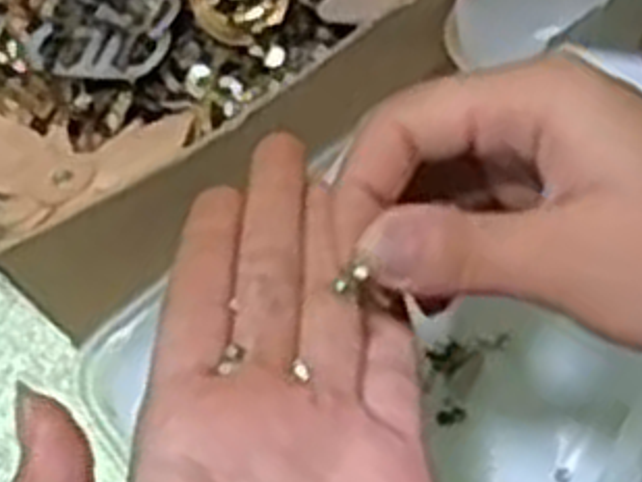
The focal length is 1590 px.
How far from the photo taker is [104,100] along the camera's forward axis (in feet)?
1.834

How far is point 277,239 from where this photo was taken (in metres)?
0.391

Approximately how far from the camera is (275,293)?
15.14 inches

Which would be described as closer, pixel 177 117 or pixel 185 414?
pixel 185 414

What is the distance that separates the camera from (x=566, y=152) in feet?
1.136

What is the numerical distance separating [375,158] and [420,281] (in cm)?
3.1

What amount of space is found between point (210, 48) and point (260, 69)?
1.9 centimetres

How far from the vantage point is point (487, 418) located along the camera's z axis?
544 mm

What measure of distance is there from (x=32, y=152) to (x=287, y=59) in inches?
3.79

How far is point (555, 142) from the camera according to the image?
0.348m

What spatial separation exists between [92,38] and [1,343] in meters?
0.113

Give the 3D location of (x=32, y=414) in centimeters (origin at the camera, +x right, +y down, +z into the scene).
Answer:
(-5.8, 3.5, 32.4)

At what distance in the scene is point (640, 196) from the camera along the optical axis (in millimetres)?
342

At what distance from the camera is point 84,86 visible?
55.7 centimetres

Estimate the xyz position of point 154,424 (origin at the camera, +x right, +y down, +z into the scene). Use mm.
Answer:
(-37, 41, 358)

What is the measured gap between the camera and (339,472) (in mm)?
365

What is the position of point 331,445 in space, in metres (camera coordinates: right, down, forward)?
(0.002, 0.047, 0.368)

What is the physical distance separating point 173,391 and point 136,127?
21.0 centimetres

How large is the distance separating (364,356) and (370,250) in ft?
0.145

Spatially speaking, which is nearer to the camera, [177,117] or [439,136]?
[439,136]
